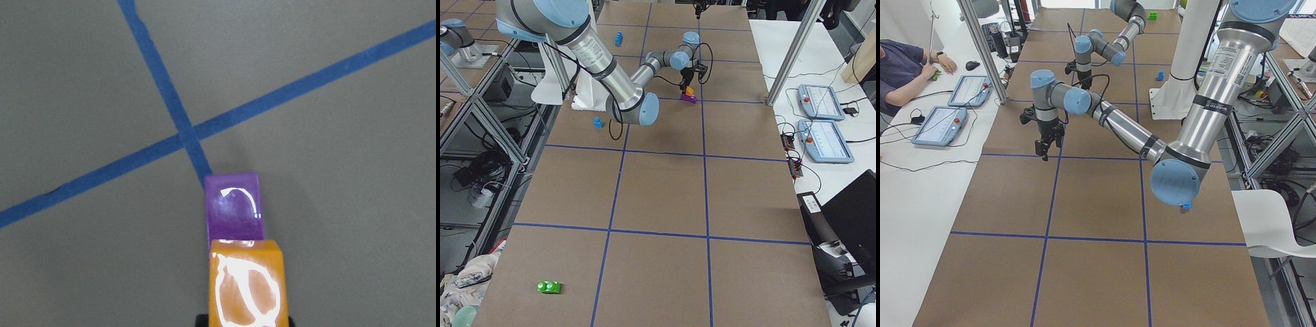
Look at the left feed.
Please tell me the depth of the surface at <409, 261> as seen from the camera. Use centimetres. approximately 19.9 cm
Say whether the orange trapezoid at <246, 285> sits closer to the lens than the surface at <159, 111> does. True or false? true
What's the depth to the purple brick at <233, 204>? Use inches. approximately 7.0 in
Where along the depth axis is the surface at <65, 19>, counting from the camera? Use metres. approximately 0.204 m
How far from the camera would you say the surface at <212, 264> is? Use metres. approximately 0.140 m
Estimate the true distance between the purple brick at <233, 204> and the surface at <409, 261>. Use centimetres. approximately 12.1 cm
